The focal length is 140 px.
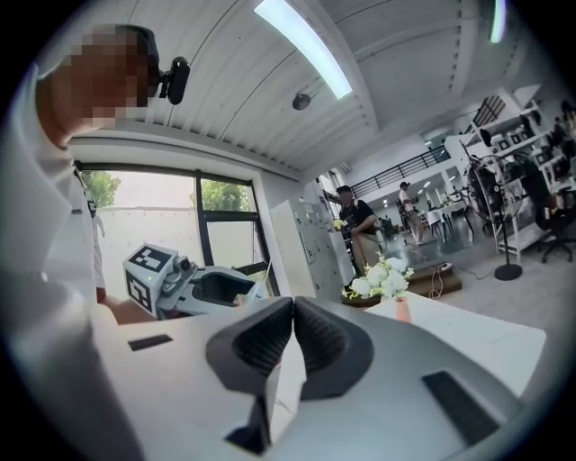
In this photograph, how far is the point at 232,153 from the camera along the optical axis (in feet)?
5.695

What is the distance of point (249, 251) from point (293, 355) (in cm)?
181.6

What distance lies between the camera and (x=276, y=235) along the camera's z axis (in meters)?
2.019

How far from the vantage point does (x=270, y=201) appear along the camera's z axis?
2.195 metres

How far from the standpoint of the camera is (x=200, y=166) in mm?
1595

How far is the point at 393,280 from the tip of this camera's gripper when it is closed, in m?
0.382

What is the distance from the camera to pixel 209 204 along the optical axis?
172.7cm

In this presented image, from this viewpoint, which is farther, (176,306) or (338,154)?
(338,154)

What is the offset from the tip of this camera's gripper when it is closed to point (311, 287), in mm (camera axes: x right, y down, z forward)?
(246, 694, 1544)

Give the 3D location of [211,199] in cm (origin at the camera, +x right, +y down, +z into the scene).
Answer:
(-118.1, -43.6, 177.8)

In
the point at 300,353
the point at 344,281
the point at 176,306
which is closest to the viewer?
the point at 176,306

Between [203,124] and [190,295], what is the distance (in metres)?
2.076

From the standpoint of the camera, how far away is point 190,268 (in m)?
0.184

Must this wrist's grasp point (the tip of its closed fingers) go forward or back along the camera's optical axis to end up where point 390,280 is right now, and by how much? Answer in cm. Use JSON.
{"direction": "forward", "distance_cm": 22.7}

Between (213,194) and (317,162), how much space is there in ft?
7.161

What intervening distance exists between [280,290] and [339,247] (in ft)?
4.412

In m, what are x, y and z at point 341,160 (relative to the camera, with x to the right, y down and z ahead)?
(0.963, -1.371, 2.454)

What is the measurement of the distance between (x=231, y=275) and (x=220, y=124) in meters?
2.042

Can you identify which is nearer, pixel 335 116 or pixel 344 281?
pixel 335 116

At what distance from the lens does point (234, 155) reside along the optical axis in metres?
1.780

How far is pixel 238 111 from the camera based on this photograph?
4.234 ft

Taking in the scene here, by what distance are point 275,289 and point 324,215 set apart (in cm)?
160.4

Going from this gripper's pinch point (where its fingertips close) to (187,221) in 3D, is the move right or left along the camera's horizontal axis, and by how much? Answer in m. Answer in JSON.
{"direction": "left", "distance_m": 1.316}

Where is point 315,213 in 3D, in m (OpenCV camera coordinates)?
(0.374, -0.262, 2.250)

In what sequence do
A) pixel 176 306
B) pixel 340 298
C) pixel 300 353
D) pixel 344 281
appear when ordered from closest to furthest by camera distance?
pixel 176 306 < pixel 300 353 < pixel 340 298 < pixel 344 281

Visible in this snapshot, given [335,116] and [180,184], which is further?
[335,116]

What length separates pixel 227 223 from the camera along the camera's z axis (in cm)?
189.1
